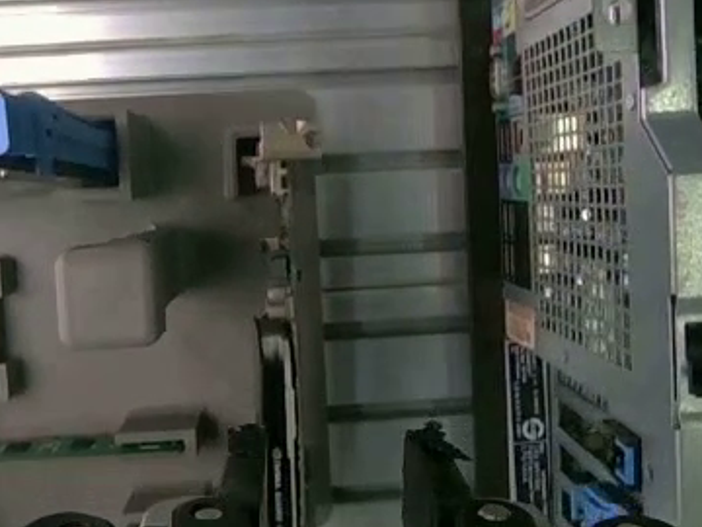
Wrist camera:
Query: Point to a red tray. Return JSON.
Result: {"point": null}
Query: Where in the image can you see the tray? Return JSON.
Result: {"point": [168, 362]}
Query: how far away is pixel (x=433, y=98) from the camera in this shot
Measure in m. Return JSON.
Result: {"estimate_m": 0.364}
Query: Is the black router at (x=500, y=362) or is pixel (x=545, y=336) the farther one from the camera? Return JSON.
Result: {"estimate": null}
